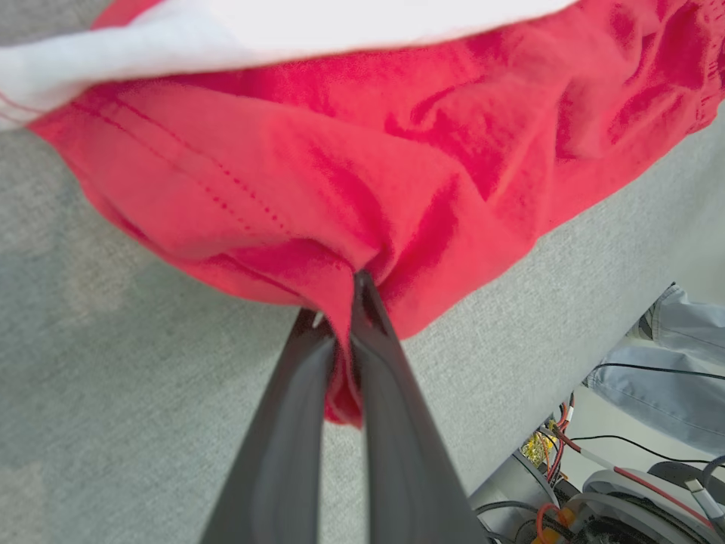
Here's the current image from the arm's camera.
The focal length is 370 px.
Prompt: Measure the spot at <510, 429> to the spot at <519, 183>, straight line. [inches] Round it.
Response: Approximately 7 in.

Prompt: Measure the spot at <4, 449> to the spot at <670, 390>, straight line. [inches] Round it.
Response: Approximately 48 in.

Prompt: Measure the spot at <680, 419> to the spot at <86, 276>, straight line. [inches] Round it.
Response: Approximately 46 in.

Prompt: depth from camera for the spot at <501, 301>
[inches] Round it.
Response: Approximately 8 in.

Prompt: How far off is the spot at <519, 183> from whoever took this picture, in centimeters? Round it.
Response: Approximately 14 cm.

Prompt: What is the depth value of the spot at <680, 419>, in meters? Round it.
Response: Approximately 0.89 m.

